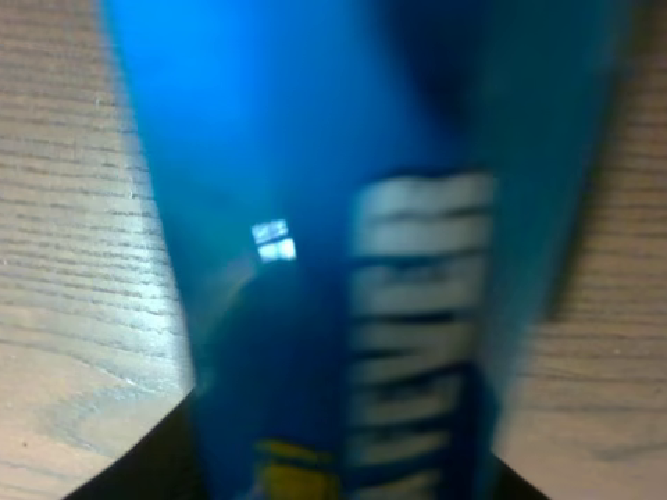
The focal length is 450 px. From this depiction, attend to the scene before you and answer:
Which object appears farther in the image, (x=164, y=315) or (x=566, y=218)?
(x=164, y=315)

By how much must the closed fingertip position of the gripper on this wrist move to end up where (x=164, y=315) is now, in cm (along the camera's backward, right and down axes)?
(-6.2, -5.5, -1.1)

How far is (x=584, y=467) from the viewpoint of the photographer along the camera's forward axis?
0.17 m

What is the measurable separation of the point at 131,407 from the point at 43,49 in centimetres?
13.5

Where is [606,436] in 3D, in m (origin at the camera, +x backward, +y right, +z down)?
(-0.167, 0.098, 0.067)

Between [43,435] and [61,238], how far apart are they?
0.11m

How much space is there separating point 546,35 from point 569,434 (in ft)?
0.45

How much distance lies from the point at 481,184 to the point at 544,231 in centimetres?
2.4

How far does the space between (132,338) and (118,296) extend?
0.02m

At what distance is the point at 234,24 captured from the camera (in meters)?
0.11

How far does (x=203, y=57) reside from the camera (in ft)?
0.36

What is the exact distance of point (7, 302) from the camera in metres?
0.16

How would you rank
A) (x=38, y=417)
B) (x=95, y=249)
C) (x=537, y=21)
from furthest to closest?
(x=38, y=417) > (x=95, y=249) > (x=537, y=21)

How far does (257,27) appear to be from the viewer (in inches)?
4.21

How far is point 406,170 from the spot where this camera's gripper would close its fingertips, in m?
0.06

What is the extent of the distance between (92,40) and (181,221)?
5.4 centimetres

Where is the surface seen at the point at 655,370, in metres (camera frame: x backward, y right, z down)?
(-0.151, 0.105, 0.039)

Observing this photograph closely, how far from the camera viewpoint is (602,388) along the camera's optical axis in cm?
15.6

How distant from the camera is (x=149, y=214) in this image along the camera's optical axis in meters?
0.14

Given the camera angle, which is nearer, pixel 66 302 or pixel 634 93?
pixel 634 93

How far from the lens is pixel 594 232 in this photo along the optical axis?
13.1 cm

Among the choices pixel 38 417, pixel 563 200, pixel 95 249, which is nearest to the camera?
pixel 563 200

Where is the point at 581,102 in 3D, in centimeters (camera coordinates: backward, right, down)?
(-11.1, 6.0, -3.6)

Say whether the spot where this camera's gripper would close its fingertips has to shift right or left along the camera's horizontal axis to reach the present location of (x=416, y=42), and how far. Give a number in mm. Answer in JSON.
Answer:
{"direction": "right", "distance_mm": 24}

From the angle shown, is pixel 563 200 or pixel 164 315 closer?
pixel 563 200

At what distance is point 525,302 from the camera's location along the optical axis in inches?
5.50

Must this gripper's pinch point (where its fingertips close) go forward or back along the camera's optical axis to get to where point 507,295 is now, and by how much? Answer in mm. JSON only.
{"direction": "forward", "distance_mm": 42}
